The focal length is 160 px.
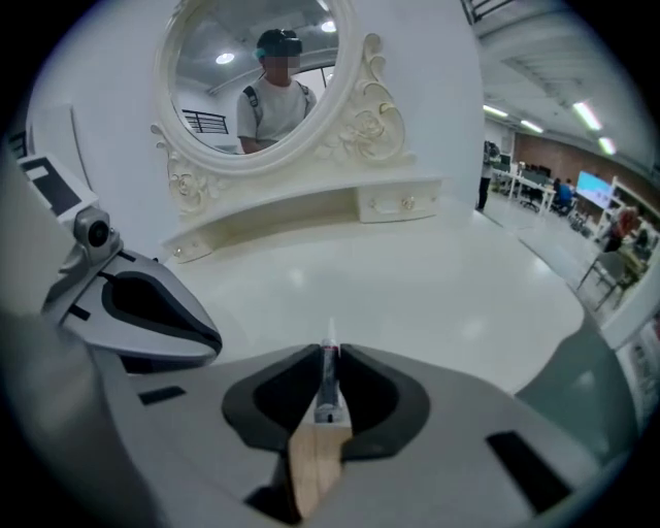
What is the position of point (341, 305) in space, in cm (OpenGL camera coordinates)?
(1.1, -4.3, -16.6)

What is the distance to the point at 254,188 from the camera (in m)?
0.356

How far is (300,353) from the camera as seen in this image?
95mm

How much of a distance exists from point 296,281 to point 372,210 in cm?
19.7

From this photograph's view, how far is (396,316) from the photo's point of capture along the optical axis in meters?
0.144

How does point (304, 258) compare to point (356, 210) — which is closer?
point (304, 258)

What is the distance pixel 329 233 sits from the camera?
0.303 meters

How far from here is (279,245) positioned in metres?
0.304

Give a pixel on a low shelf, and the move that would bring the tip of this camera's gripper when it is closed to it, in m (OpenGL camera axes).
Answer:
[308,211], offset (-0.052, 0.196, -0.284)

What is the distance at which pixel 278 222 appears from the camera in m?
0.409

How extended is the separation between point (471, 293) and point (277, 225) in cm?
42.0

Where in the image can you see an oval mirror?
(262, 81)

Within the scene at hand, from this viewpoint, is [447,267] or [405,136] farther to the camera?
[405,136]

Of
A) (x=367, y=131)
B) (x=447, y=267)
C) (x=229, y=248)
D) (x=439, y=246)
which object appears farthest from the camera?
(x=229, y=248)

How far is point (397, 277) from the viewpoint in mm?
183

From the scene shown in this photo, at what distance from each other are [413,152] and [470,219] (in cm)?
20.7

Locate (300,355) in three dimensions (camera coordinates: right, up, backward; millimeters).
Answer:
(-20, -58, -92)

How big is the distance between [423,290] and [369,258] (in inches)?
3.43

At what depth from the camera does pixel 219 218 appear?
0.286 meters
